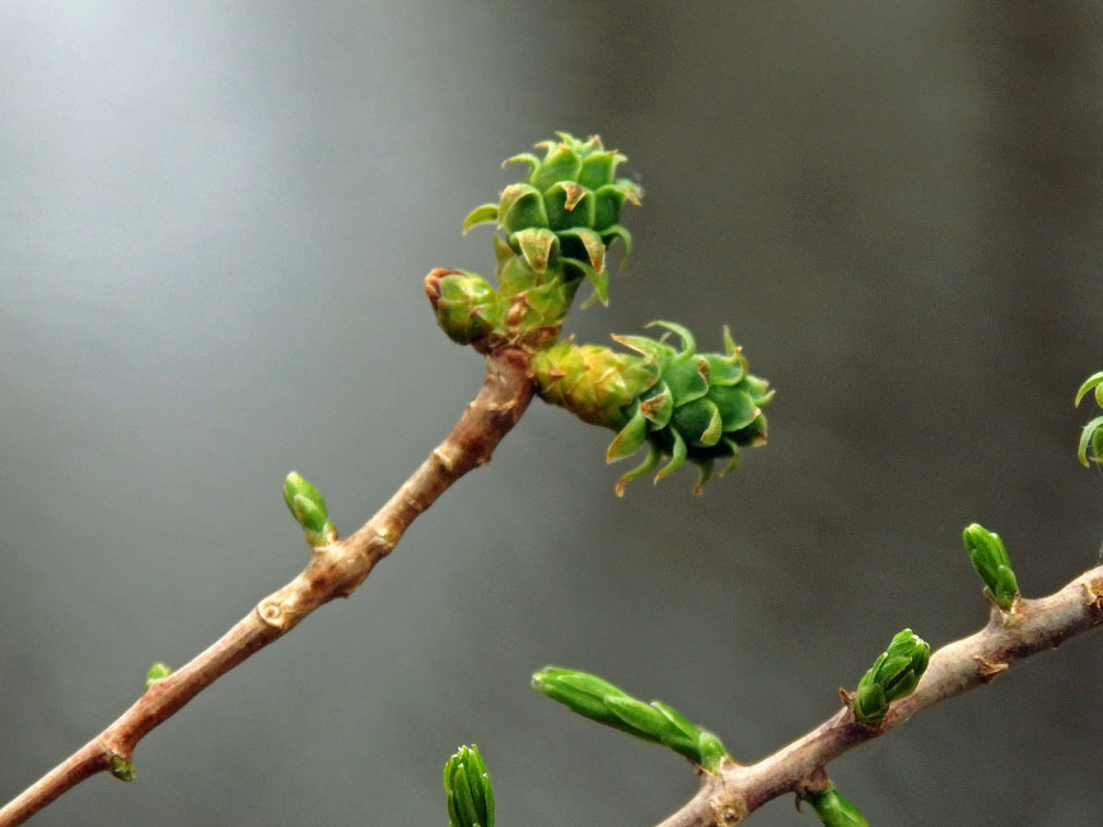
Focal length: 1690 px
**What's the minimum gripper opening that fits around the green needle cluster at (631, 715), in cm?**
Probably around 0.2 centimetres.

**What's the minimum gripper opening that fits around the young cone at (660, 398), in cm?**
Probably around 1.0 centimetres.

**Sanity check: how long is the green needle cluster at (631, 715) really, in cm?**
About 1.2 centimetres.

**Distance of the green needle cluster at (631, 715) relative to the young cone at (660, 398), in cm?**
About 1.8 centimetres apart.

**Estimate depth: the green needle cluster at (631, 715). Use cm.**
The green needle cluster at (631, 715) sits about 9.7 centimetres away.

